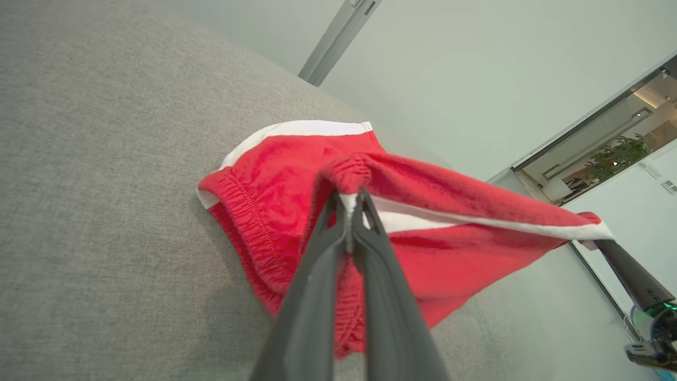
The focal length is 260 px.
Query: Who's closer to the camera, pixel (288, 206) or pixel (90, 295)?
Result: Pixel (90, 295).
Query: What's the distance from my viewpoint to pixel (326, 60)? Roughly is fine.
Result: Approximately 697 mm.
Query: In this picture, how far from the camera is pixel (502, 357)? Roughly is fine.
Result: Approximately 306 mm.
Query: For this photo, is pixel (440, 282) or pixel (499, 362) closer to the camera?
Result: Pixel (440, 282).
